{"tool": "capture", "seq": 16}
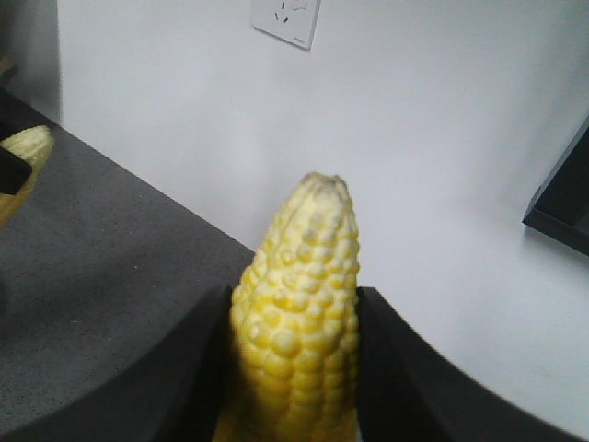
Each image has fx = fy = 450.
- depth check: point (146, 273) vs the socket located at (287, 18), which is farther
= point (146, 273)
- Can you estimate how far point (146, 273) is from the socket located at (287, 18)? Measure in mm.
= 416
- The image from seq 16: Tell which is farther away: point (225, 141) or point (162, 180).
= point (162, 180)
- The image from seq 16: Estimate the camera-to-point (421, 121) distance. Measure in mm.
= 528
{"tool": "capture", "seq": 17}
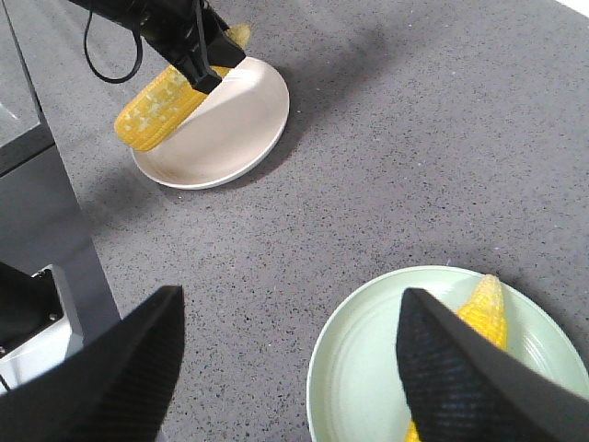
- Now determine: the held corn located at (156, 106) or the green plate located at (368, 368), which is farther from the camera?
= held corn
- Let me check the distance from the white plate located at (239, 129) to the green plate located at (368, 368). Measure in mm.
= 290
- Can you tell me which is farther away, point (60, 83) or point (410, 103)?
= point (60, 83)
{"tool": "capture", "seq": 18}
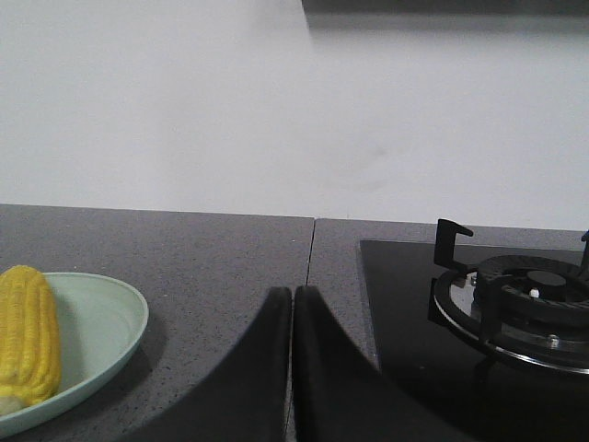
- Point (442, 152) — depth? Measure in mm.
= 630
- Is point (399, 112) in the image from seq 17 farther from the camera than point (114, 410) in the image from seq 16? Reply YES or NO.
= YES
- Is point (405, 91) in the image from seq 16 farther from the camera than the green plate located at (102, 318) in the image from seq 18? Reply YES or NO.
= YES
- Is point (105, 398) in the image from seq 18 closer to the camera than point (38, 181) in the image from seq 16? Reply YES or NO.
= YES
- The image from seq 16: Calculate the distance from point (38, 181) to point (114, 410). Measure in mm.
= 858
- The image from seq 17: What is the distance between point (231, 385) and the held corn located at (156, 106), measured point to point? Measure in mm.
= 291
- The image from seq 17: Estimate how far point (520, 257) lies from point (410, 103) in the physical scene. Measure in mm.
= 196
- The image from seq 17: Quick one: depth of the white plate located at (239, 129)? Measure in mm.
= 513
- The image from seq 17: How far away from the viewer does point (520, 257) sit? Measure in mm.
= 376
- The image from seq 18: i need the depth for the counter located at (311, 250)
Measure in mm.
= 524
